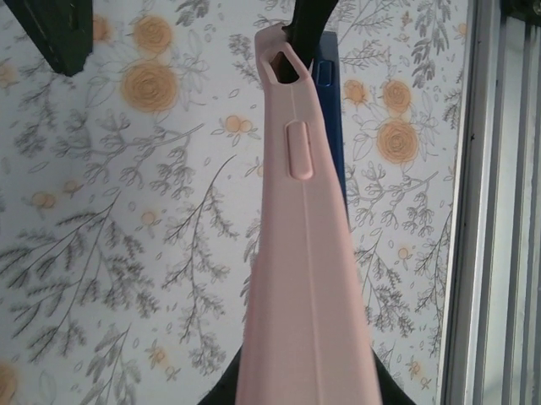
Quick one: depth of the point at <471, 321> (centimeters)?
30.6 centimeters
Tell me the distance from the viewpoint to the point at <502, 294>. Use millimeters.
314 millimeters
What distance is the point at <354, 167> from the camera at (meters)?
0.299 meters
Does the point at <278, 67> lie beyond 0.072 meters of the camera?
yep
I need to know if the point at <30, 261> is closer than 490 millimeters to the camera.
yep
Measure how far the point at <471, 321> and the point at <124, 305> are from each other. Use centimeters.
28.1 centimeters
